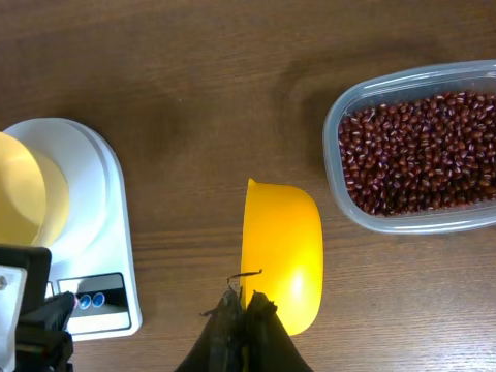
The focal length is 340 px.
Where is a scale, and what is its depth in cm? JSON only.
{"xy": [91, 272], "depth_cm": 32.1}
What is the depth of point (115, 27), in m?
0.37
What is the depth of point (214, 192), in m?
0.34
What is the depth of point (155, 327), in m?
0.33
